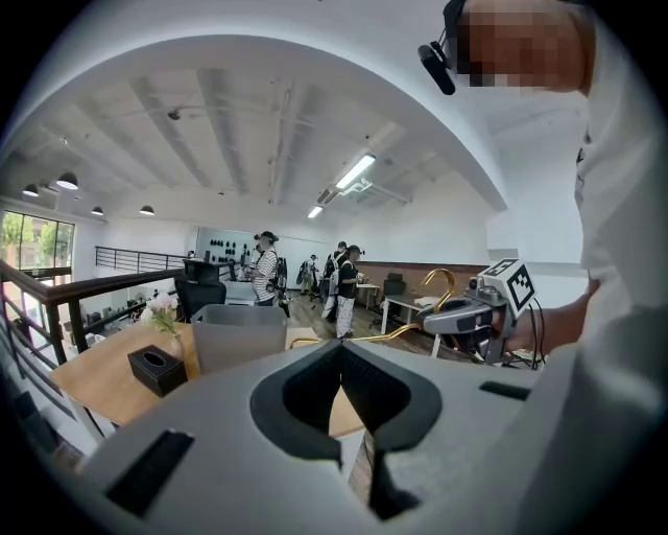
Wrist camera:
Which of the surface at [396, 260] and the container near [238, 335] is at the greater distance from the camera? -> The surface at [396, 260]
What is the depth value of the surface at [346, 406]? -> 0.49 meters
Give the depth of the surface at [350, 289] relative to the camera. -> 2.53 meters
please estimate depth for the surface at [362, 178] -> 2.69 meters
Tell me if the surface at [318, 307] is nearer to the camera than 1.7 meters. -> No
Q: distance between the container near [238, 335] and the surface at [346, 406]? -> 0.49 meters
